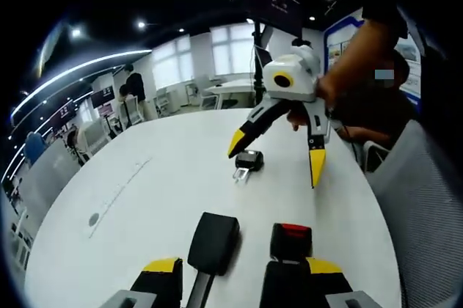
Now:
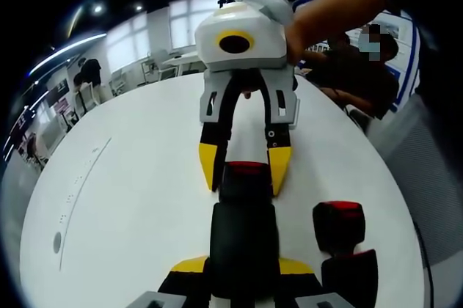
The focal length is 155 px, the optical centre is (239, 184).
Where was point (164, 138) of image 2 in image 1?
[190, 165]
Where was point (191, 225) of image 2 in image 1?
[192, 224]
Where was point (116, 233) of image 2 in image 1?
[143, 220]
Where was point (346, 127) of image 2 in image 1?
[343, 165]
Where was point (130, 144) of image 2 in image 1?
[166, 165]
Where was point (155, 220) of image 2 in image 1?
[171, 217]
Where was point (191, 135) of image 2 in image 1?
[209, 166]
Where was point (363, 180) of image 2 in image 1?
[339, 212]
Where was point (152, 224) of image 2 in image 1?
[168, 219]
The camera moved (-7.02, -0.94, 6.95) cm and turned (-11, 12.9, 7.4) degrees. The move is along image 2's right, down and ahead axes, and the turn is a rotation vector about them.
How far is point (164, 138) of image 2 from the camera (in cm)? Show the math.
In image 1: (190, 165)
Lens distortion: too large to triangulate
Depth ≈ 22.7 cm
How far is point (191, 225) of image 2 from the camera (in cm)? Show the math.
In image 1: (192, 224)
Lens distortion: small
Without the rotation = (192, 224) rotated by (11, -12.9, -7.4) degrees = (157, 204)
Parallax in x = 157 - 191 = -34 px
Pixels from centre = 157 - 239 = -82 px
Depth = (focal length × move right - pixels from centre × move ahead) / parallax = (155 × (-7.02) - (-82) × 6.95) / (-34) = (-1088.1 - (-569.9)) / (-34) = -518.2 / (-34) = 15.2 cm
